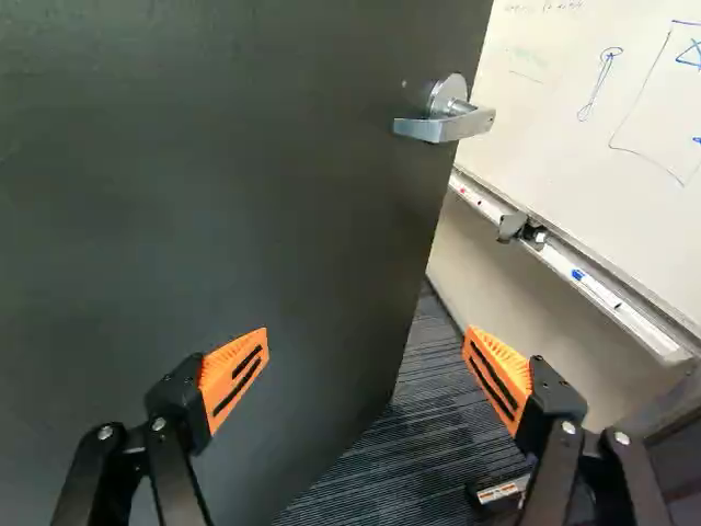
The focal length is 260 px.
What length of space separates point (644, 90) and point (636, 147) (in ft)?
0.341

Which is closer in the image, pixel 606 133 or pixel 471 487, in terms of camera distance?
pixel 606 133

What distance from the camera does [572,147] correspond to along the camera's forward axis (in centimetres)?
61.7

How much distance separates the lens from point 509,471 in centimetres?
84.4

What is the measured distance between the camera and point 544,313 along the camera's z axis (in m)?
0.863

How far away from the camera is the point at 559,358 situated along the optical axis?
2.704 ft

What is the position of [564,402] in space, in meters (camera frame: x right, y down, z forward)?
(0.086, 0.053, 0.107)

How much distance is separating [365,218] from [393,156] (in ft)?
0.304

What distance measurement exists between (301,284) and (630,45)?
0.789 m

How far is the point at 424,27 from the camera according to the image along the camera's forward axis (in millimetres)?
287

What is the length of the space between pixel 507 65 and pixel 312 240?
0.906m

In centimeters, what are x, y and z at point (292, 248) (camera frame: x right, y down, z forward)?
(-8.3, -3.3, 32.0)

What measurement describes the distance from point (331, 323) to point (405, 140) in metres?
0.310

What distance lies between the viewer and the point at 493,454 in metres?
0.883

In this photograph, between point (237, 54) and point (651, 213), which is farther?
point (651, 213)

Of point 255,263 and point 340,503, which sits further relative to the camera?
point 340,503

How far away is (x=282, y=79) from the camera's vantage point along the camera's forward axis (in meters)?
0.222

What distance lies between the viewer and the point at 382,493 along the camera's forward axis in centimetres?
78.8

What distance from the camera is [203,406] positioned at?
11.7 centimetres

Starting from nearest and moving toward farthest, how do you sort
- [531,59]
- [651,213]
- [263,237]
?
[263,237] → [651,213] → [531,59]

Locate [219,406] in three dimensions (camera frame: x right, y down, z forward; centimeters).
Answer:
(-7.1, 6.6, 13.0)

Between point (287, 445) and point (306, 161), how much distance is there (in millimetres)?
581

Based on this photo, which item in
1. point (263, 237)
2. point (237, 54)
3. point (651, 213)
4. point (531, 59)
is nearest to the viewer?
point (237, 54)
